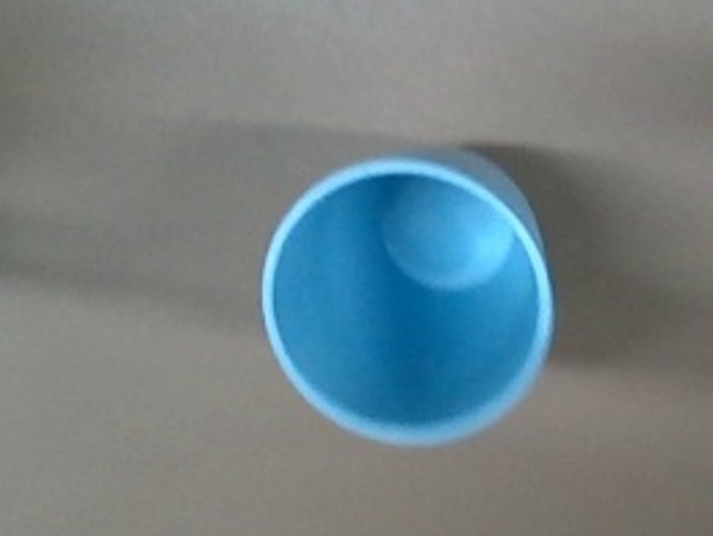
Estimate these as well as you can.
### Looking at this photo, is the point at (167, 390) or the point at (449, 418) farther from where the picture was taken?
The point at (167, 390)

### Estimate how far the point at (186, 208) lies from the point at (294, 106) in the physical scene.
2.2 in

### What's the distance between the point at (368, 142) and the point at (352, 23)?
1.6 in

### How far is it from the point at (432, 332) over to the point at (167, 390)?
4.6 in

